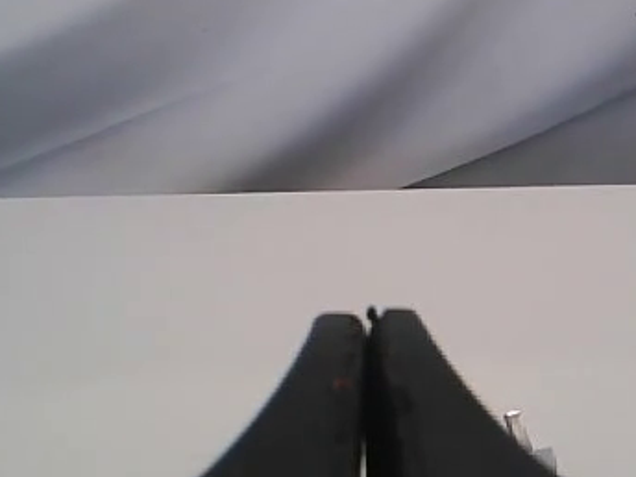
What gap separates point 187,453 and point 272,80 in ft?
1.708

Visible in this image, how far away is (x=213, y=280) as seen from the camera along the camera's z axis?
600 mm

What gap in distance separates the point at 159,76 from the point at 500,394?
55.0 centimetres

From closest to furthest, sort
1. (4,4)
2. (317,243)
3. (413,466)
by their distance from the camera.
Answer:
(413,466) → (317,243) → (4,4)

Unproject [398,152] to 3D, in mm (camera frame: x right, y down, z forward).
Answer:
(83, -89, 934)

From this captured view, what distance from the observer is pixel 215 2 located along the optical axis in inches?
33.88

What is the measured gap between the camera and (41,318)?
57.6cm

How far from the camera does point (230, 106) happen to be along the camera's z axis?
35.74 inches

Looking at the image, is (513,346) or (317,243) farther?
(317,243)

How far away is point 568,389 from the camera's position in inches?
18.05

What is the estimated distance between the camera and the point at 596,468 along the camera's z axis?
1.332 feet

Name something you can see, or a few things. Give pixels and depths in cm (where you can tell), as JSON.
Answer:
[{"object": "plug", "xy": [520, 428]}, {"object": "white bench", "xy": [50, 361], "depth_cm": 53.1}]

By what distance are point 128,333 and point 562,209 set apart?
310 millimetres

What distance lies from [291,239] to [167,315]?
116 mm

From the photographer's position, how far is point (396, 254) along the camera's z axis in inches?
23.91

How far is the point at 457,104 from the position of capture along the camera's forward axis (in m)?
0.908

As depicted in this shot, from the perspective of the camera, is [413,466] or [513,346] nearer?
[413,466]

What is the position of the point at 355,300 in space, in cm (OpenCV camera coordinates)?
(2.3, 3.8, 55.9)
